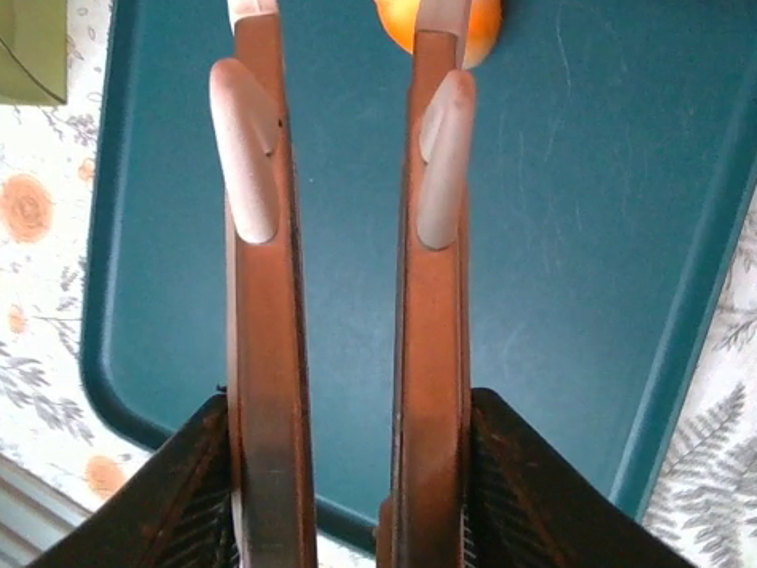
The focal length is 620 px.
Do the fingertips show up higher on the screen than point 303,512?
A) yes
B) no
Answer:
A
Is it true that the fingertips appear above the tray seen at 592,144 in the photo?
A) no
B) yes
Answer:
A
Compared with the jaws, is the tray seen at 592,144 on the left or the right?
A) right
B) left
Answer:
A
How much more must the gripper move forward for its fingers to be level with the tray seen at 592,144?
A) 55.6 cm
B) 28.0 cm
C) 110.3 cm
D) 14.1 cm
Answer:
D
